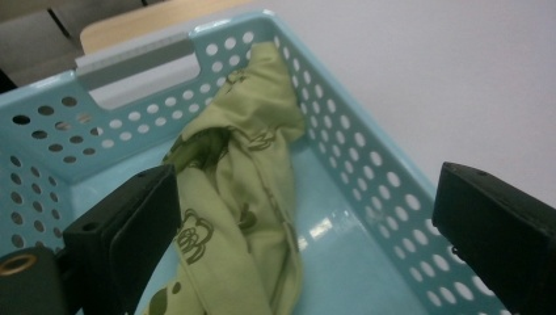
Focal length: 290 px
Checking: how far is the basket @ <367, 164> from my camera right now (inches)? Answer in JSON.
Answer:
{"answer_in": 6.8}
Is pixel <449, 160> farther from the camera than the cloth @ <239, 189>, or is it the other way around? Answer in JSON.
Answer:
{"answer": "pixel <449, 160>"}
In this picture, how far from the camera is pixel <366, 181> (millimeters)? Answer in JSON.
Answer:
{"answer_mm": 181}
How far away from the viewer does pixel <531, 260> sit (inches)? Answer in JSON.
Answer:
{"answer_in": 2.4}
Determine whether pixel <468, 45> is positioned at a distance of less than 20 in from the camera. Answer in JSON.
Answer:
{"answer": true}
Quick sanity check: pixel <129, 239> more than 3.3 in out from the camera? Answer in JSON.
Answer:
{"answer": false}
